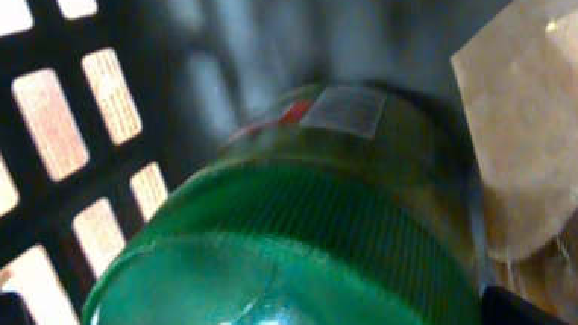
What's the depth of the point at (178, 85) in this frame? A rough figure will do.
About 0.15 m.

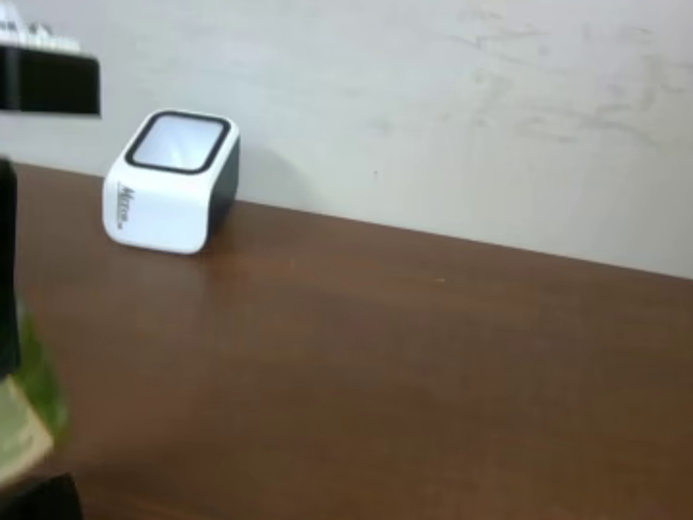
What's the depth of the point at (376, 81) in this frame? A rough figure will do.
About 0.58 m.

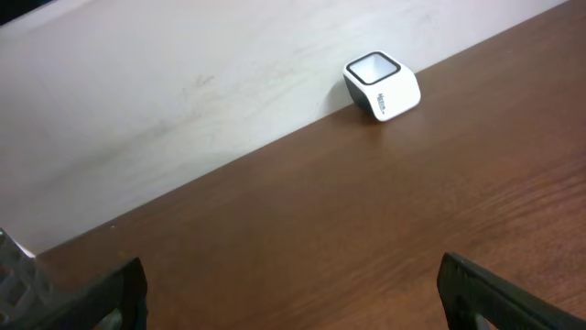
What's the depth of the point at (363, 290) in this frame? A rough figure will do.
About 0.28 m.

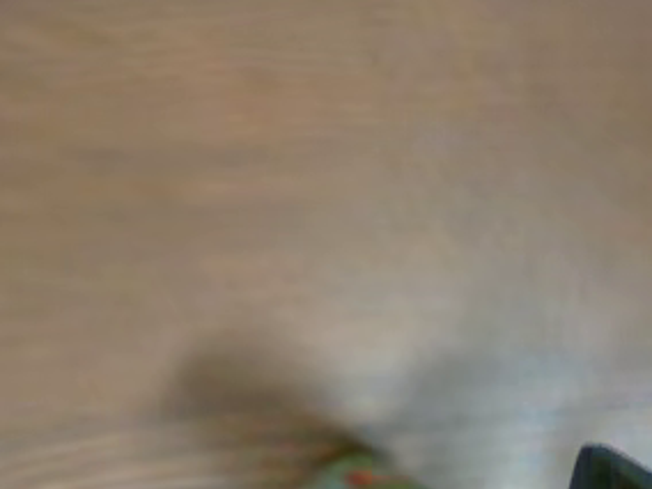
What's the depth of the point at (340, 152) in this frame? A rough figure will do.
About 0.36 m.

